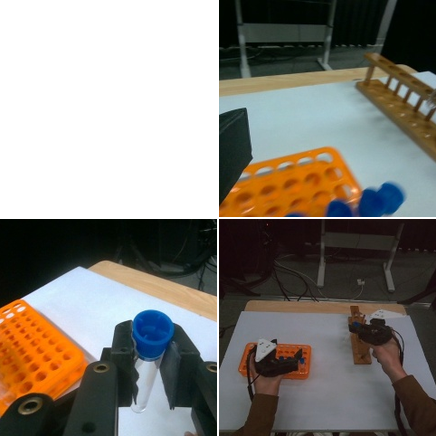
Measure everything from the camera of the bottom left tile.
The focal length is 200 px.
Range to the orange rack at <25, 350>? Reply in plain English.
I'd estimate 0.325 m.

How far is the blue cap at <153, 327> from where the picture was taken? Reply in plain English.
Roughly 0.075 m from the viewpoint.

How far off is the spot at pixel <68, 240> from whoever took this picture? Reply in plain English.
That's 1.242 m.

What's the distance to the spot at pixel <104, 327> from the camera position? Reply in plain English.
0.389 m.

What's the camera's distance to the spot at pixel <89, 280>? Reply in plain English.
The camera is 0.536 m from the spot at pixel <89, 280>.

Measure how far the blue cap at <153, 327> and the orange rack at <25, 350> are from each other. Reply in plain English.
0.292 m

